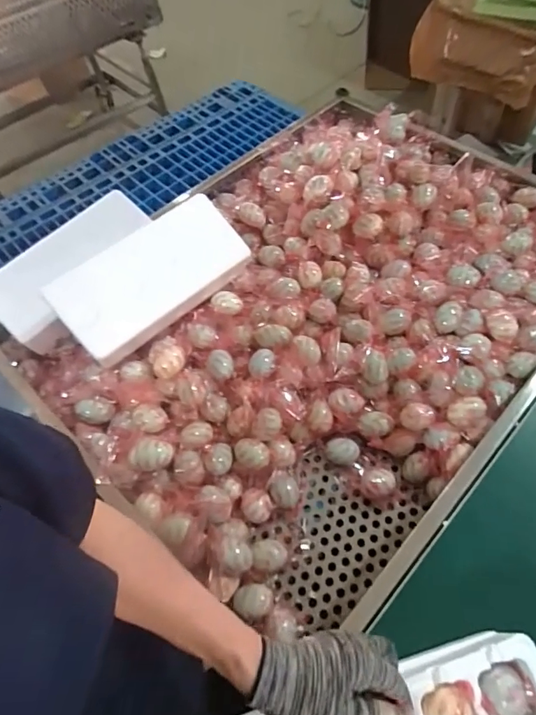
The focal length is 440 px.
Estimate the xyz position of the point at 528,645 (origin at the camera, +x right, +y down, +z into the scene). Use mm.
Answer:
(239, 264, 382)

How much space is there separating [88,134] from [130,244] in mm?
2148

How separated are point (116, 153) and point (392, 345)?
42.32 inches

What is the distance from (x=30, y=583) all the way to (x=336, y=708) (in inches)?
9.32

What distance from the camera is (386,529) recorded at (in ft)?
2.255

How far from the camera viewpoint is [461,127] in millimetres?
1858

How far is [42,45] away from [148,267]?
4.805ft

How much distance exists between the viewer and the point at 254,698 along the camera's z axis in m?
0.332

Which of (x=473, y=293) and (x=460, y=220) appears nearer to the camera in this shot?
(x=473, y=293)

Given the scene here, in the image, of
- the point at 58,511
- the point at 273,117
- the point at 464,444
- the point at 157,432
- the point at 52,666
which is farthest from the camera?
the point at 273,117

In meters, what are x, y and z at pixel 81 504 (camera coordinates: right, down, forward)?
(-0.132, 0.106, 0.340)

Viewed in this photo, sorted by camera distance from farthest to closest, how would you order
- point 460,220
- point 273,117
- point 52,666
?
point 273,117
point 460,220
point 52,666

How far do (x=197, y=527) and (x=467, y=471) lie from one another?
39.1cm

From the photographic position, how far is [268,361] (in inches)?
30.16

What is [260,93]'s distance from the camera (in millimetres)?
1407

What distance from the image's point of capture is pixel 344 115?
110.8cm

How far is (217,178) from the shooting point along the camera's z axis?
112.6 centimetres

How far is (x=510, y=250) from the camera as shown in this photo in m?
0.791

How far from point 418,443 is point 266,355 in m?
0.290

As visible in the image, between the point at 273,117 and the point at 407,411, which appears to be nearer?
the point at 407,411

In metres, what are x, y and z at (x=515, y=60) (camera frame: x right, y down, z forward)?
(0.697, -0.837, 1.173)

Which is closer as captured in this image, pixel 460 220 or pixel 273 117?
pixel 460 220

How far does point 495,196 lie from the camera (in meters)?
0.846
